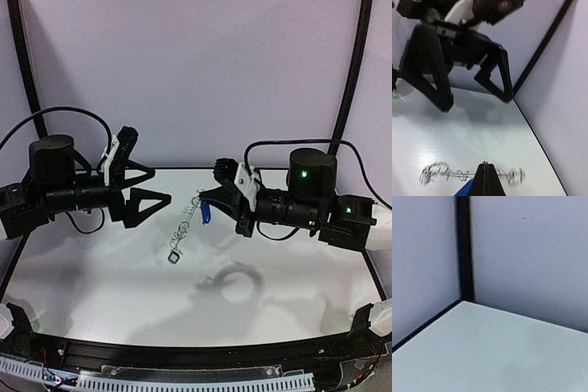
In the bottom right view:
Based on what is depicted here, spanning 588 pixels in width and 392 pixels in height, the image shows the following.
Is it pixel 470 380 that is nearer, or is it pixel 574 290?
pixel 470 380

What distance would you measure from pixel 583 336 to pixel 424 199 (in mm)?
482

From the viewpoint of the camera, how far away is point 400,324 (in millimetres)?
794

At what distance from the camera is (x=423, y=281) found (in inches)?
32.74

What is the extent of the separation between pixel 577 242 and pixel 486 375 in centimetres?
35.4

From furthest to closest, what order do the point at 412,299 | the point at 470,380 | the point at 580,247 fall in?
the point at 412,299 > the point at 580,247 > the point at 470,380

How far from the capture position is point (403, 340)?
2.660ft

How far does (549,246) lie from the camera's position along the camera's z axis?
31.31 inches

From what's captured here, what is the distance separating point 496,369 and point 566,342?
0.177 m

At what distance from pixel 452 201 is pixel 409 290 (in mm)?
246

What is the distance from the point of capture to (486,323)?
82.8 centimetres

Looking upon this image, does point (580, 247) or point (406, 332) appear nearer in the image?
point (580, 247)

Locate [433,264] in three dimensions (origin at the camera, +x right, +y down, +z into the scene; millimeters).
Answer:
(-141, -74, 852)

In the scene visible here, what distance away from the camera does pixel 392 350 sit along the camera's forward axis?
77.4 cm

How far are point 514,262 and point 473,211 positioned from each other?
17.2cm

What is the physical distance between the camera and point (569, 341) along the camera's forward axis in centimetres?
74.1

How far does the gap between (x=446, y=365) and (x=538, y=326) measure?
0.244 meters

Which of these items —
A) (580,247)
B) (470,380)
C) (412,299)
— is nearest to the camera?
(470,380)

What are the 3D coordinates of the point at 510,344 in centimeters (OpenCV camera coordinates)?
(4.4, 11.0, 74.4)

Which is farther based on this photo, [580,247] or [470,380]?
[580,247]

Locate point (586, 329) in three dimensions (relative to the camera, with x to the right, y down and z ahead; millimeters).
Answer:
(237, 86, 820)

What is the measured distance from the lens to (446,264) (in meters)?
0.895

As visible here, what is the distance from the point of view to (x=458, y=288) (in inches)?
37.98
